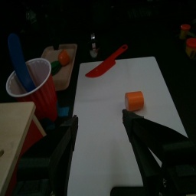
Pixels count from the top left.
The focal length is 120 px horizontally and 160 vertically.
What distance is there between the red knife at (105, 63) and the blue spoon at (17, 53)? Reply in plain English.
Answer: About 26.5 cm.
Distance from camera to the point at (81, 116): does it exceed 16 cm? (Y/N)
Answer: Y
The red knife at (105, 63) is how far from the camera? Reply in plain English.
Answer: Somewhere near 42.8 cm.
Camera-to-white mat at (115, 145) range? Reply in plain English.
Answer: I'd say 27.6 cm.
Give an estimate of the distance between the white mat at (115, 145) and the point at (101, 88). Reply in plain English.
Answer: Estimated: 14.5 cm.
